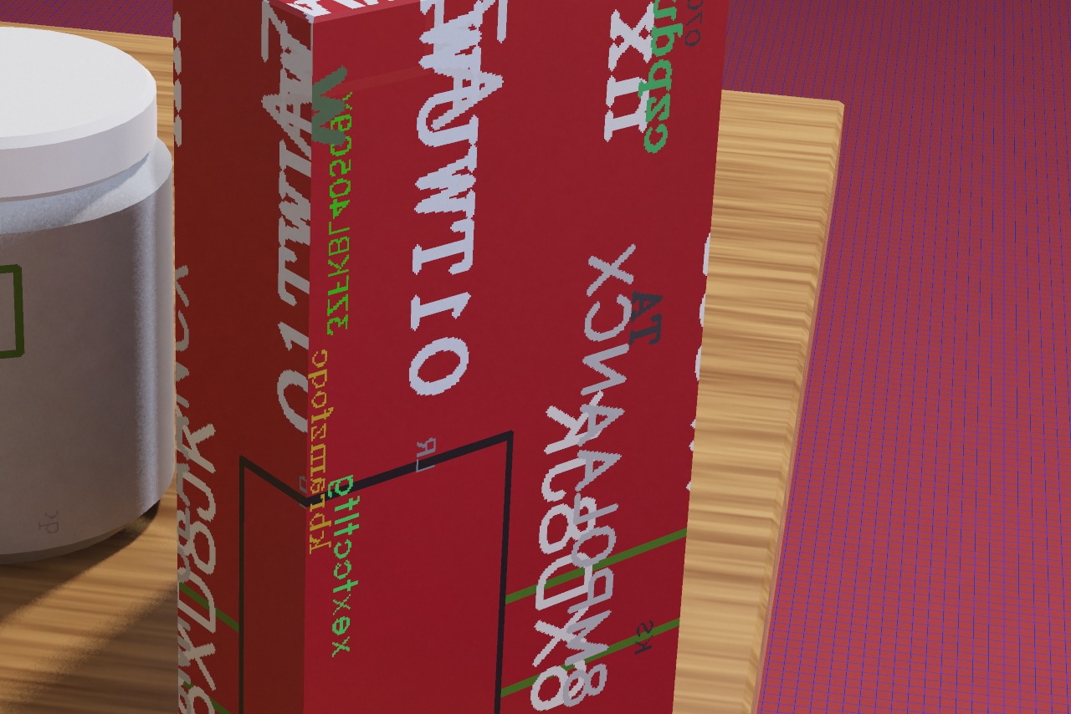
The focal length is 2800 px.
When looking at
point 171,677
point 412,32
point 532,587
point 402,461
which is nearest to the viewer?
point 412,32

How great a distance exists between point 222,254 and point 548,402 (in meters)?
0.07

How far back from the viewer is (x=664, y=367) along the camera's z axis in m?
0.52

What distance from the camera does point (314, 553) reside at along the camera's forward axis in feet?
1.58

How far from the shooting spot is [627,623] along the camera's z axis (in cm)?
54.2

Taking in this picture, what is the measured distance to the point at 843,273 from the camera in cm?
305.6

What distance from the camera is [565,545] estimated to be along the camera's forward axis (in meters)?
0.52

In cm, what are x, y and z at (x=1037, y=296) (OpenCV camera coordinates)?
(54.2, -6.5, 302.4)

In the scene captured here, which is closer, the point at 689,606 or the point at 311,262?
the point at 311,262

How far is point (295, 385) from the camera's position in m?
0.47

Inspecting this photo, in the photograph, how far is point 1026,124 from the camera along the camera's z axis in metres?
3.52

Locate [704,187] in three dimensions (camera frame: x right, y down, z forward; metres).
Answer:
(0.031, -0.031, 0.512)

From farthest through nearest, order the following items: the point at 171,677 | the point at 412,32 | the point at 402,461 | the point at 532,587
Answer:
the point at 171,677
the point at 532,587
the point at 402,461
the point at 412,32

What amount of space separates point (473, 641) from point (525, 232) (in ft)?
0.26

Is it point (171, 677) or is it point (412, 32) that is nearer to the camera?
point (412, 32)

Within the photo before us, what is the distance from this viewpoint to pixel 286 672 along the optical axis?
49.4 cm

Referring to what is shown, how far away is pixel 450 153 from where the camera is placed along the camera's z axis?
468 mm

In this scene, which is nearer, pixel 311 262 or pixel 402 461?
pixel 311 262

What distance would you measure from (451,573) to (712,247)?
341 millimetres

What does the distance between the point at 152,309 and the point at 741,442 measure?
0.536 ft

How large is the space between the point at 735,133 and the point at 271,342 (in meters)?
0.47

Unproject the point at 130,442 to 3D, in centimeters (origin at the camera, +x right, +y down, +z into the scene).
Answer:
(-9.3, 2.0, 64.2)
